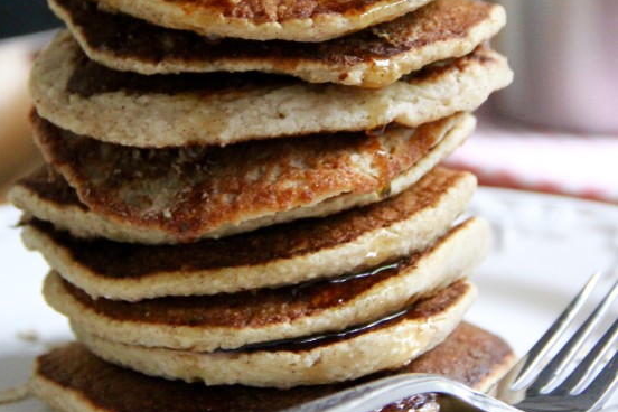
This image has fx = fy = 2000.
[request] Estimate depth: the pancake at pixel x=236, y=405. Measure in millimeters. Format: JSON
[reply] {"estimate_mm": 419}
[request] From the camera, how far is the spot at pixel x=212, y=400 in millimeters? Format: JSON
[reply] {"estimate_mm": 422}
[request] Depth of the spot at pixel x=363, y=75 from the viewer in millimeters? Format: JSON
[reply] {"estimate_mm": 405}
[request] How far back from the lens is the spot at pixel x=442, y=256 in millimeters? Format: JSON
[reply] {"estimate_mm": 436}
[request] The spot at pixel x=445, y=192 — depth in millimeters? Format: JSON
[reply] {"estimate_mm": 441}
